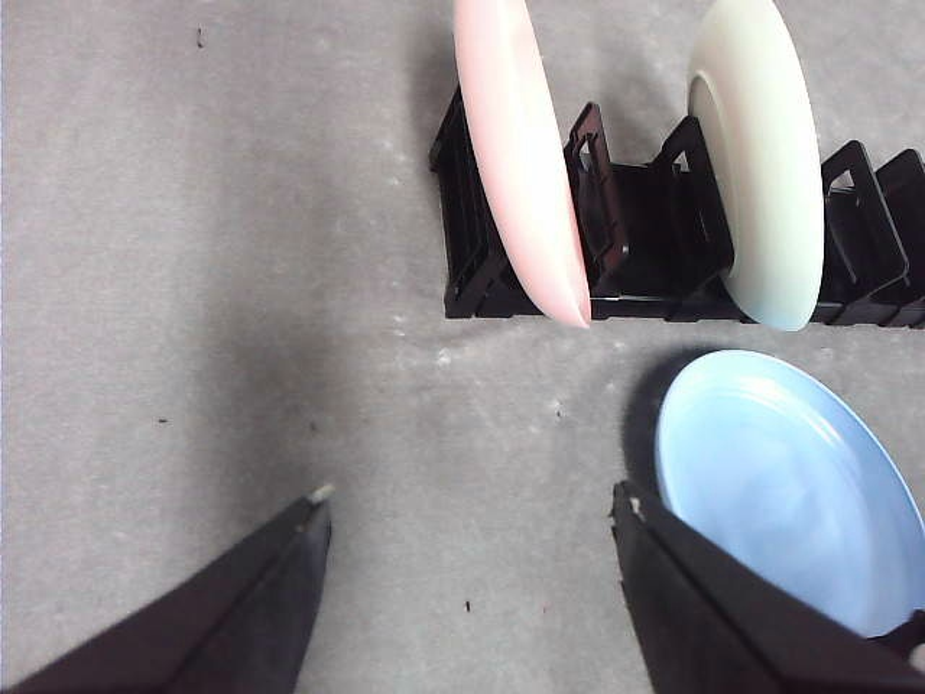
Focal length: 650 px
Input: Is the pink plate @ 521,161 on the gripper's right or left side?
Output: Confirmed: right.
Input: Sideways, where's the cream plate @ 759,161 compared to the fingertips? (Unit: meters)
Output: Close to 0.136m to the right.
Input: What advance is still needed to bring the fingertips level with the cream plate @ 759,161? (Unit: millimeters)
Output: About 222mm, forward only.
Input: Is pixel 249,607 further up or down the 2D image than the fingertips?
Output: Pixel 249,607 is further down in the 2D image.
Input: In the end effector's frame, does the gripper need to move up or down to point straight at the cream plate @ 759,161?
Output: The gripper should go up.
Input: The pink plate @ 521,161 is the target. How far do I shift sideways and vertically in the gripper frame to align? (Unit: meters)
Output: The gripper should go 0.020m to the right and 0.047m up.
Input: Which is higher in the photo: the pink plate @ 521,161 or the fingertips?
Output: In the photo, the pink plate @ 521,161 appears higher than the fingertips.
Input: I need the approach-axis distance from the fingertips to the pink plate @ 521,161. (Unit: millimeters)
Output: It's 193mm.
